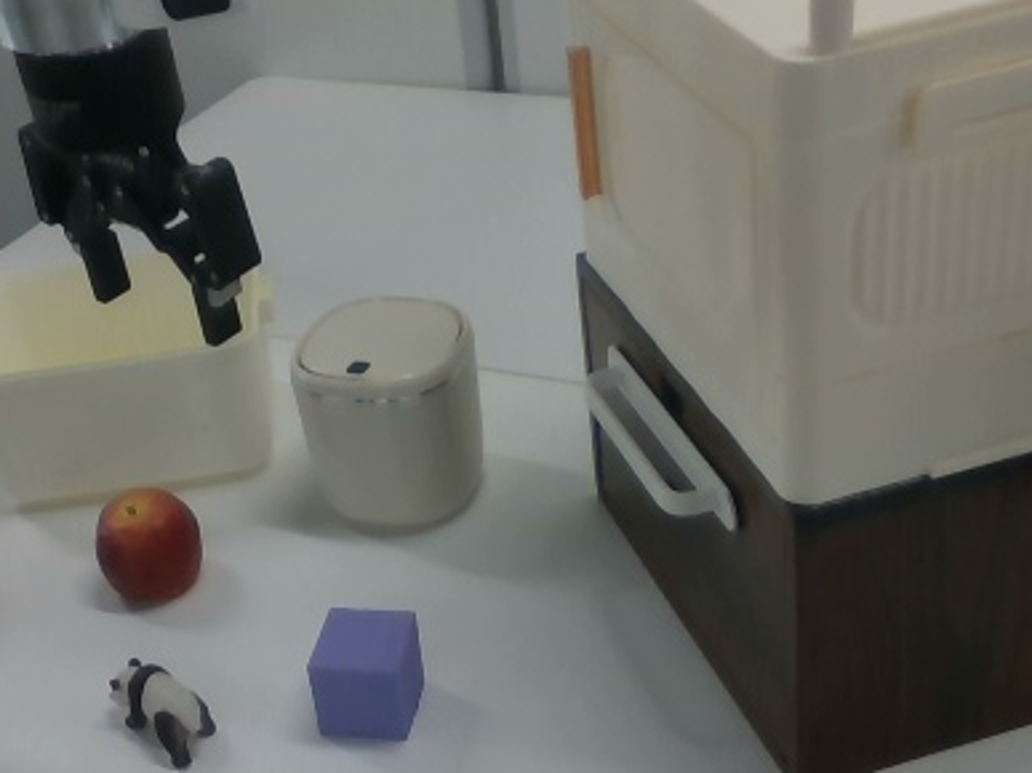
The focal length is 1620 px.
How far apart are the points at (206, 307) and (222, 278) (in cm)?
3.4
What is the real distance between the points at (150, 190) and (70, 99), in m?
0.06
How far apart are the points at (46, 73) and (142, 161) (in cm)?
6.2
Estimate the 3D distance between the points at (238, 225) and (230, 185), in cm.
2.0
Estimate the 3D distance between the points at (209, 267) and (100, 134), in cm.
8.3
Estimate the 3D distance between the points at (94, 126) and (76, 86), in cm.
2.1
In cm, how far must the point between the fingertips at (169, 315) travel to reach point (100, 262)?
5.0
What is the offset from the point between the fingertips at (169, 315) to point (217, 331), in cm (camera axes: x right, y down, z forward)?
3.1, 1.2, -3.8
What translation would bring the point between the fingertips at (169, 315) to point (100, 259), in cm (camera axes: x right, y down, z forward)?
-3.9, -3.1, 0.8
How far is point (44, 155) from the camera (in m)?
0.86
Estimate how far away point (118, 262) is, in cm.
90.0
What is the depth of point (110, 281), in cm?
89.9
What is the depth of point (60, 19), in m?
0.74
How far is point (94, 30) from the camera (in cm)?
74.2
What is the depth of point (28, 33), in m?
0.74
